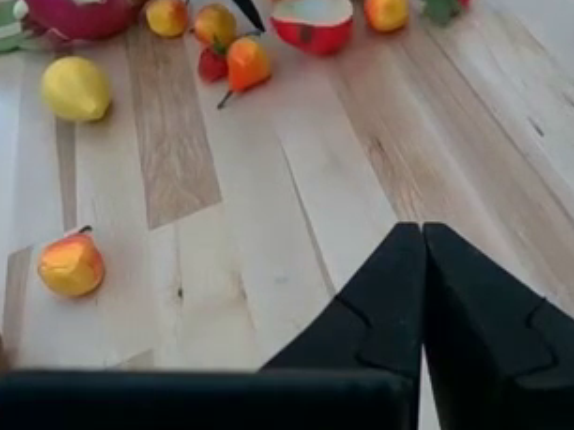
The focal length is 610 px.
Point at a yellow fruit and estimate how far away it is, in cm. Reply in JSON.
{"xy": [74, 91], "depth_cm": 40.7}
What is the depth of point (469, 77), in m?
0.381
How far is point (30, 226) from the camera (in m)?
0.375
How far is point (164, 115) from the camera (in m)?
0.419
